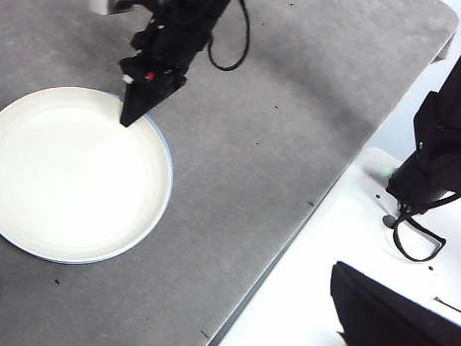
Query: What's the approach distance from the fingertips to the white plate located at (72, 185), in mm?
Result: ~371 mm.
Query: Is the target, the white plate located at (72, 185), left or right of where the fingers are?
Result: Left.
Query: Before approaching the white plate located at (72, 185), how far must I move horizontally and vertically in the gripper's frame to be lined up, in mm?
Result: Left: 109 mm; down: 127 mm.
